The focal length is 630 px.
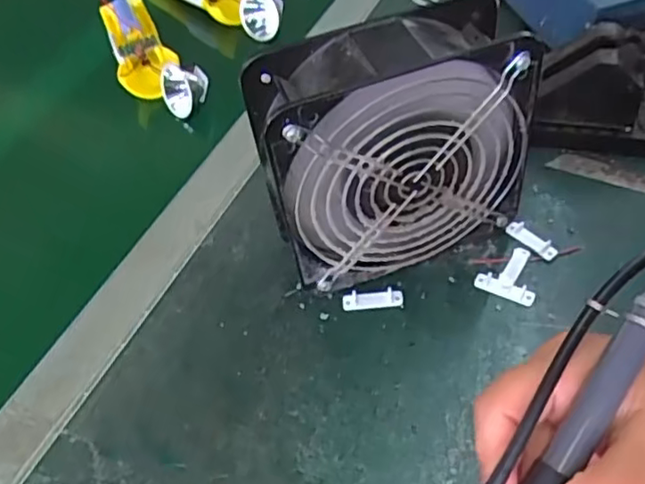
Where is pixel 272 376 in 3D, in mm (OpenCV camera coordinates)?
(-29, 78, 369)

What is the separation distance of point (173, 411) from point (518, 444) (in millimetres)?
211

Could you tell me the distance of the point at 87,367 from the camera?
0.388 metres

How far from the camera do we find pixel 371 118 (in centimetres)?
30.0

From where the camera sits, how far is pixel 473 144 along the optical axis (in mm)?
341

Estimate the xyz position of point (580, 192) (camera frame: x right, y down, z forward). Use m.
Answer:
(0.181, -0.034, 0.431)

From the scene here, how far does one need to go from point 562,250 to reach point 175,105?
13.28 inches

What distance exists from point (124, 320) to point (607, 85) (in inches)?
14.10

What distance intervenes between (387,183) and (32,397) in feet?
0.789

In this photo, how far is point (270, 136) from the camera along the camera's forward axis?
0.966ft

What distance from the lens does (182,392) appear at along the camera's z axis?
368 millimetres

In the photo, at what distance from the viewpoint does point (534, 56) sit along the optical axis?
310 mm

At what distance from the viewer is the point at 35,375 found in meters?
0.391

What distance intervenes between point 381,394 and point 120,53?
0.400m

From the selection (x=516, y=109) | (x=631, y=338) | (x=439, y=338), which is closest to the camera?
(x=631, y=338)

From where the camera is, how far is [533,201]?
1.408 ft

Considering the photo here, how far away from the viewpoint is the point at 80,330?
407mm

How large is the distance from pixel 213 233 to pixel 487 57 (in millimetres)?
228

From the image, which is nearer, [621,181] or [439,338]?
[439,338]

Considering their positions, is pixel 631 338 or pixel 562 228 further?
pixel 562 228

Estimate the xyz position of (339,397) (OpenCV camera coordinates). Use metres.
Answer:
(0.010, 0.087, 0.356)

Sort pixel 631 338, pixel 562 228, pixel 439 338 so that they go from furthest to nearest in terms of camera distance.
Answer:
pixel 562 228, pixel 439 338, pixel 631 338

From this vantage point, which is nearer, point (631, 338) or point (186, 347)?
point (631, 338)
